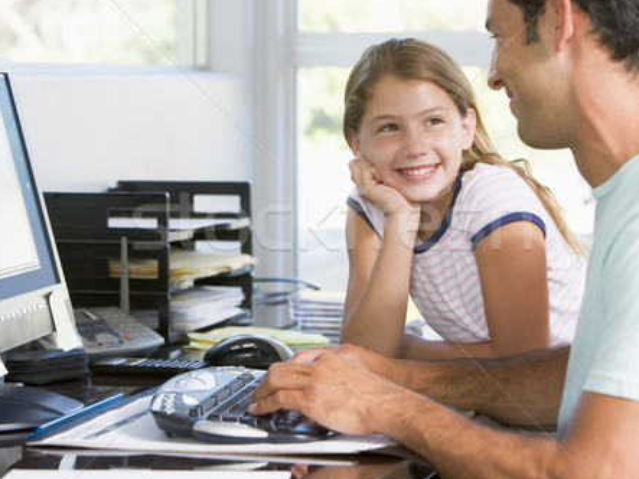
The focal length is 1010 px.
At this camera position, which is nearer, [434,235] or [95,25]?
[434,235]

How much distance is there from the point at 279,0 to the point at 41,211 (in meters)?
1.99

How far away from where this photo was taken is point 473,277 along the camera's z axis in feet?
5.94

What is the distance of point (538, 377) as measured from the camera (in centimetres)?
140

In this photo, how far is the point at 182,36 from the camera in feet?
10.5

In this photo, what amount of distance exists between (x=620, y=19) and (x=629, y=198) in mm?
221

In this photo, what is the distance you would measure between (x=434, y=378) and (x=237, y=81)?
6.30ft

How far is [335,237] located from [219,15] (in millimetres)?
839

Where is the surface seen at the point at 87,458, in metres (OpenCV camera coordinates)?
(-0.26, 0.24, 1.11)

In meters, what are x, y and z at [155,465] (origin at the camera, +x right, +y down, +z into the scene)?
(-0.18, 0.24, 1.08)

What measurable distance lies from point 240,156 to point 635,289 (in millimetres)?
2355

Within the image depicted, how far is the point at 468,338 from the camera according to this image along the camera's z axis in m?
1.85

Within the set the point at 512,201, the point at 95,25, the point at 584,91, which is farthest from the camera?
the point at 95,25

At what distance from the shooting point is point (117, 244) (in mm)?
1979

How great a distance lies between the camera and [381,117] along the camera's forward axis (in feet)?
6.13

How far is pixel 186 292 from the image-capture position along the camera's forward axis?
7.35 ft

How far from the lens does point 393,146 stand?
1880 millimetres

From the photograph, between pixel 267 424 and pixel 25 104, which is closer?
pixel 267 424

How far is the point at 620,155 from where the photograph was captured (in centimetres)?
113

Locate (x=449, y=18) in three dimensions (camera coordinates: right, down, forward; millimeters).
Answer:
(422, -720, 3250)

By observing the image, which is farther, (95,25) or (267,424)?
(95,25)

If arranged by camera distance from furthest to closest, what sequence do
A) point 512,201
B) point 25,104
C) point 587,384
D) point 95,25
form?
point 95,25, point 25,104, point 512,201, point 587,384

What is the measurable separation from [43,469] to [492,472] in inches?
18.5
